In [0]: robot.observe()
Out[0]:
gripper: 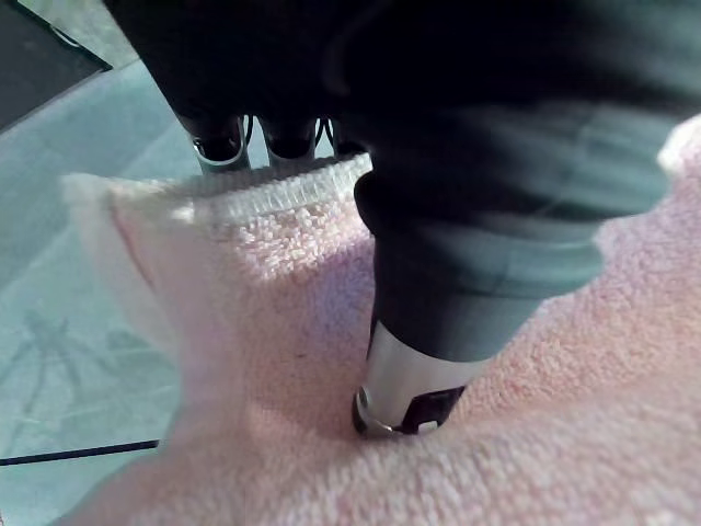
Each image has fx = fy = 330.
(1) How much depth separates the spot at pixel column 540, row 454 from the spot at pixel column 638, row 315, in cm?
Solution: 2.1
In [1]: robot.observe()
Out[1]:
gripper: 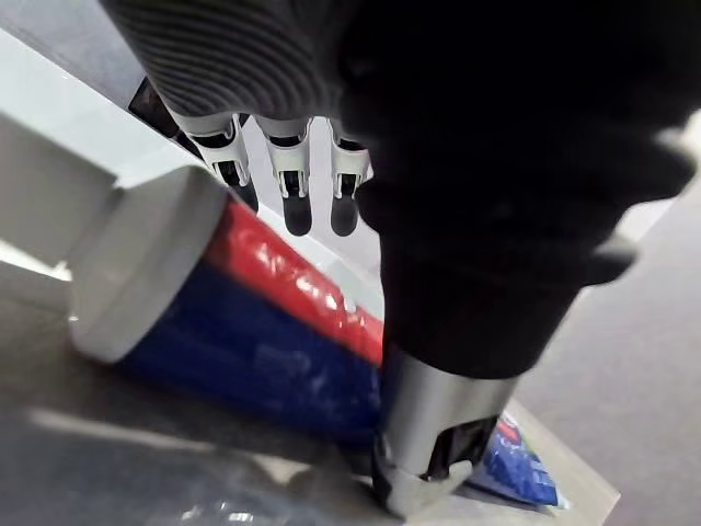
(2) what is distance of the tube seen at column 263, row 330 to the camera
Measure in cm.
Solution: 6.7
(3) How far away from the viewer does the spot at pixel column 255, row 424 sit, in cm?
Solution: 7.3
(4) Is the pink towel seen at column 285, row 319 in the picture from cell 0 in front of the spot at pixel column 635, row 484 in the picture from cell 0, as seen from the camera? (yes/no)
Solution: no
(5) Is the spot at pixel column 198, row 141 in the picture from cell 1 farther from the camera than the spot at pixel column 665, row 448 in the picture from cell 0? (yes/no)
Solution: yes
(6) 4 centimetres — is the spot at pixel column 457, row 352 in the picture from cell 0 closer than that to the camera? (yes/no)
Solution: no
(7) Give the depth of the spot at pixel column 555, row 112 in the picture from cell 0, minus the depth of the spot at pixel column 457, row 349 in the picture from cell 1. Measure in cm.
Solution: -2.1
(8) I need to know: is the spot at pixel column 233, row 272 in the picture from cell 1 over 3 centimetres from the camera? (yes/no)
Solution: yes
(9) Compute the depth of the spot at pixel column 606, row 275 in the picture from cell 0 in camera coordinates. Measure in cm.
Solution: 10.6
